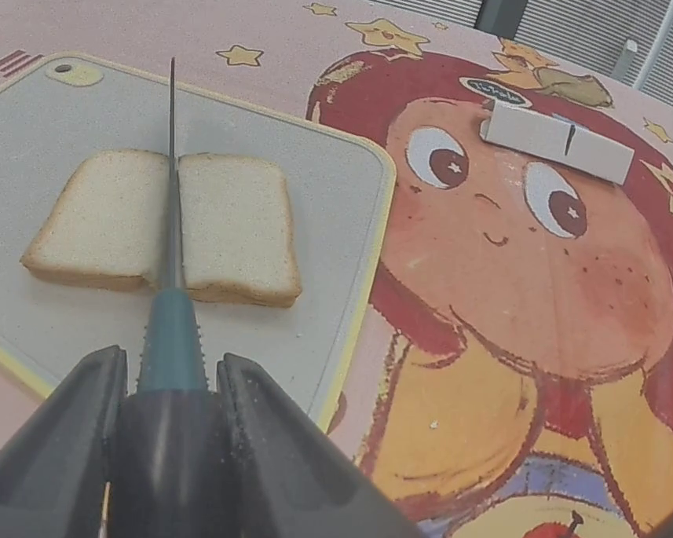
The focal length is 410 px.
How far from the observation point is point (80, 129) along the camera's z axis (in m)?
0.186

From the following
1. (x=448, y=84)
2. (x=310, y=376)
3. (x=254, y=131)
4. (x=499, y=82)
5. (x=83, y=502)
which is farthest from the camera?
(x=499, y=82)

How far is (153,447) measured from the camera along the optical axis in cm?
7.0

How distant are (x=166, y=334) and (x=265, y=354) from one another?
69 mm

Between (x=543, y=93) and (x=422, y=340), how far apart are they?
11.98 inches

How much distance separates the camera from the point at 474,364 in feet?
0.583

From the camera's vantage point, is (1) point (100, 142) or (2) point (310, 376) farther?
(1) point (100, 142)

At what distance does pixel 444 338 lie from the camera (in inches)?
7.12

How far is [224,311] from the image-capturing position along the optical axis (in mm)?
155

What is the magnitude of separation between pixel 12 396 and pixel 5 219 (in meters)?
0.083

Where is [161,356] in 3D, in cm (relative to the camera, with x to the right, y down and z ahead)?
(-3.4, 1.9, 8.0)

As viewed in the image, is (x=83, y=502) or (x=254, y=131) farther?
(x=254, y=131)

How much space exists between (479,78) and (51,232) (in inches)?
14.16

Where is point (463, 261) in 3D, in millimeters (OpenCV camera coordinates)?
(61, -2, 210)

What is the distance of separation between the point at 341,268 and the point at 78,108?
17.8cm

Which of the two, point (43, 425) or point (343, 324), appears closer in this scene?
point (43, 425)

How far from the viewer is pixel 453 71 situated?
0.347 m

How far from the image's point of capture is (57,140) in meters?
0.176

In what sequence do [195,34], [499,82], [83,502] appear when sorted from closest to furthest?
[83,502] → [195,34] → [499,82]

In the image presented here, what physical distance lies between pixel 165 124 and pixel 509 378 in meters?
0.211

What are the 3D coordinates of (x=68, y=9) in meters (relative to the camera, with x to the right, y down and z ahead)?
(-0.242, -0.242, 0.276)

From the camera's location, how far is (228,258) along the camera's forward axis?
15.7cm

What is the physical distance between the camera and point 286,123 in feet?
0.770
